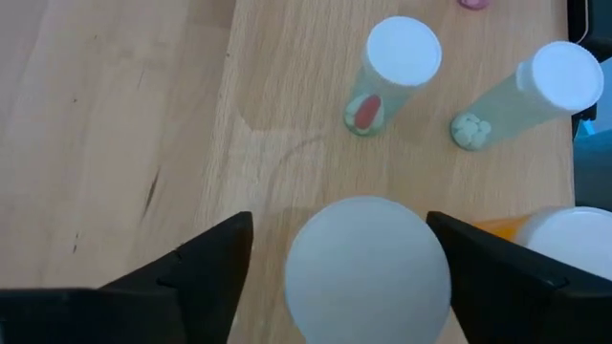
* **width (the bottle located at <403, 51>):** 2 cm
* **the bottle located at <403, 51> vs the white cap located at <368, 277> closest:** the white cap
